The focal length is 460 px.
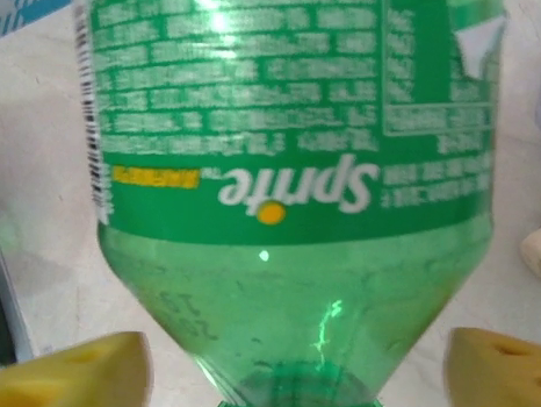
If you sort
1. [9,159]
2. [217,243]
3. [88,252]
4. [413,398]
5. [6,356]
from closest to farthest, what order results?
[217,243], [413,398], [6,356], [88,252], [9,159]

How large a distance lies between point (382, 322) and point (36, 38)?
539 millimetres

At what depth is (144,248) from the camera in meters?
0.06

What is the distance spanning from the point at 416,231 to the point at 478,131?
1.9 centimetres

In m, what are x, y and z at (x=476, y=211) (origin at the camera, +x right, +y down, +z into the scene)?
(0.031, 0.001, 0.067)

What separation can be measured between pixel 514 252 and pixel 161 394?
244mm

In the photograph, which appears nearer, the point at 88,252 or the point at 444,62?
the point at 444,62

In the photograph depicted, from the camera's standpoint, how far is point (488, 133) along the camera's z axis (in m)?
0.07

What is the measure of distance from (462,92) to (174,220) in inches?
1.69

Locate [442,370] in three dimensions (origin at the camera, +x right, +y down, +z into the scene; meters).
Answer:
(0.102, 0.098, 0.268)

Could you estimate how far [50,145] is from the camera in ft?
1.34

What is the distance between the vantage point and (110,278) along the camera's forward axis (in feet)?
1.09

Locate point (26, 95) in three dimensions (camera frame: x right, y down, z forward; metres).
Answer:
(-0.238, -0.105, 0.447)

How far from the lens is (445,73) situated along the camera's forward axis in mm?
60

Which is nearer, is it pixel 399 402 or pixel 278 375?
pixel 278 375

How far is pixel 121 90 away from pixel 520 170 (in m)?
0.33

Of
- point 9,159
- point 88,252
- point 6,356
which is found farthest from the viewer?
point 9,159

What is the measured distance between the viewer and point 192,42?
55mm

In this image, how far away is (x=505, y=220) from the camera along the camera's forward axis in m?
0.31

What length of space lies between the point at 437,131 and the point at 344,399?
0.142ft

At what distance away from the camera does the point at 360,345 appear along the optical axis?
6.6cm

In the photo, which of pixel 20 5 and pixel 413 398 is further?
pixel 20 5

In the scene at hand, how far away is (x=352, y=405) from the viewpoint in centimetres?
7.4
